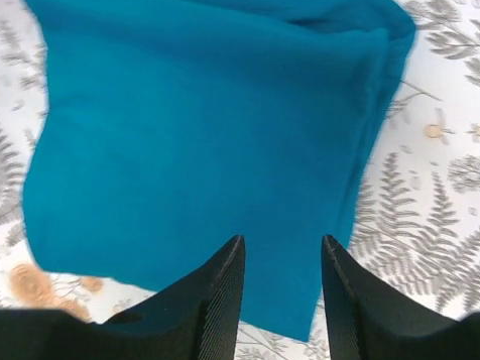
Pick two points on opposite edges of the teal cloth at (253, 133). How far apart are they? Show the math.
Physical size ≈ 20.8 cm
Endpoints: (48, 77), (365, 164)
Apparent size = √((365 − 48)² + (164 − 77)²) = 329 px
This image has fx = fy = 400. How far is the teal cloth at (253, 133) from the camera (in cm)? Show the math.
Depth = focal length × physical size / apparent size = 400 × 20.8 / 329 = 25.3 cm
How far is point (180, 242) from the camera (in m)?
0.259
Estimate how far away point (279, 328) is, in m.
0.258
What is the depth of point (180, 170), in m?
0.249
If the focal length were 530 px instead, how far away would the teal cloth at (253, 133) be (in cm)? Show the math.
Depth = focal length × physical size / apparent size = 530 × 20.8 / 329 = 33.5 cm
